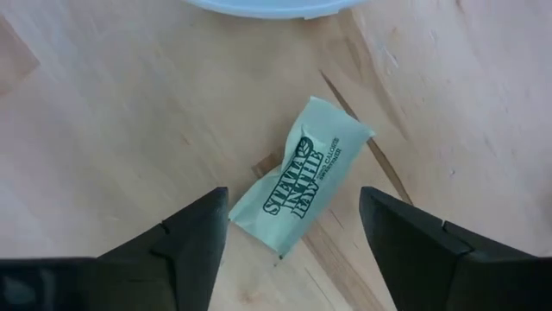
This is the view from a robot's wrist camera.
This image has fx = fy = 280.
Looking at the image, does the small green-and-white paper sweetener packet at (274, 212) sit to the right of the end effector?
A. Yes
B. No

B. No

